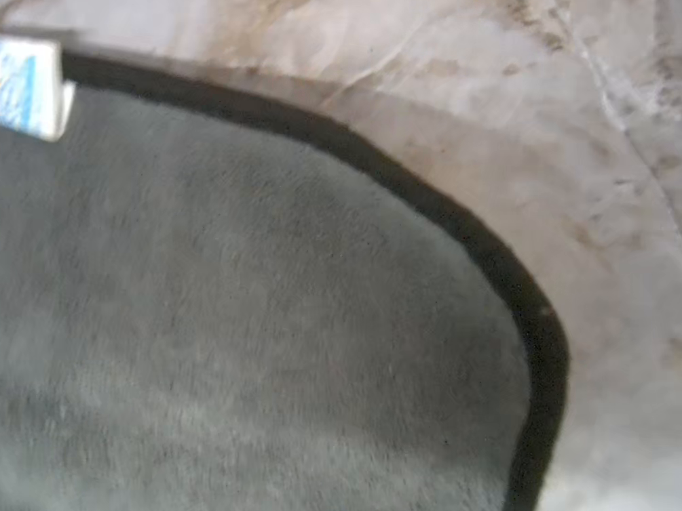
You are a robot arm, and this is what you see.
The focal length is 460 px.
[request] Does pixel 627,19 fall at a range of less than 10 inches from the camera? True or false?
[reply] true
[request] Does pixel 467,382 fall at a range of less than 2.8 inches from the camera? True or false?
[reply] false
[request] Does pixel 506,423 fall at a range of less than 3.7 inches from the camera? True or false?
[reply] false
